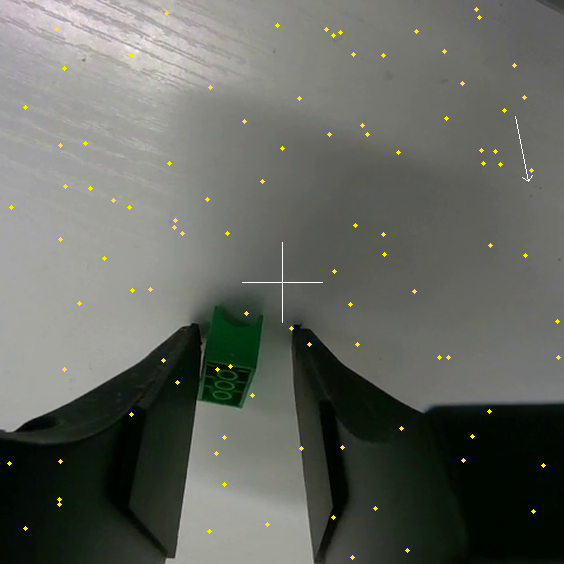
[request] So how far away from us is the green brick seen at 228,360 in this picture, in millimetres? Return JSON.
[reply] {"estimate_mm": 134}
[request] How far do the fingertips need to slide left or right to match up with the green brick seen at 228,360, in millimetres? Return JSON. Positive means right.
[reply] {"right_mm": -4}
